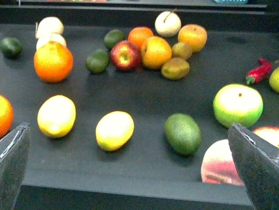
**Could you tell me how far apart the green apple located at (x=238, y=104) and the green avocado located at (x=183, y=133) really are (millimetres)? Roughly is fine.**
128 mm

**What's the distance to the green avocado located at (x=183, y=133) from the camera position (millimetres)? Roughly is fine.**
404 mm

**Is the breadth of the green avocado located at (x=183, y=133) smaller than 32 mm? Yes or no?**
no

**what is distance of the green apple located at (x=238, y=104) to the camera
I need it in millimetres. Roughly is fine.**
444 mm

